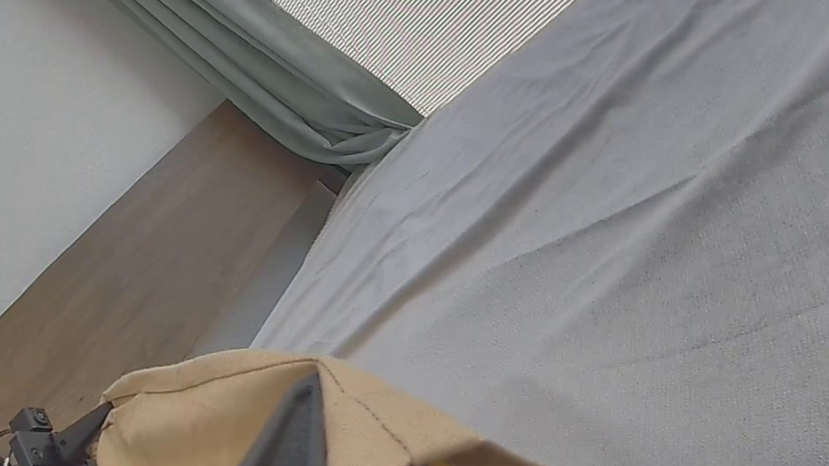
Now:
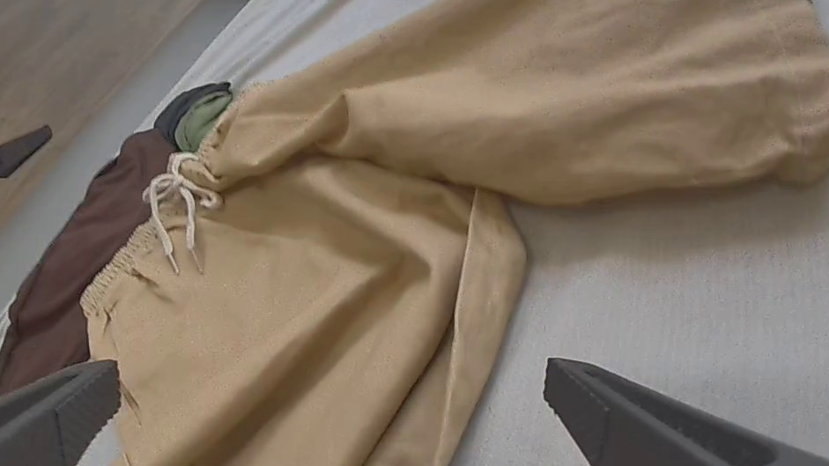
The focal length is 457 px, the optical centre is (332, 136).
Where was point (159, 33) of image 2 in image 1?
[224, 298]
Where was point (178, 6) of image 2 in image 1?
[239, 268]
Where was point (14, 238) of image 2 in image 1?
out of view
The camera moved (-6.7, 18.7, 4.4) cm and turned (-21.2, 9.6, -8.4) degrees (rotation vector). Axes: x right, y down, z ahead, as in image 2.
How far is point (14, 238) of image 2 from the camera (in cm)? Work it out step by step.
In image 1: out of view, so can't triangulate
Estimated depth: about 79.5 cm
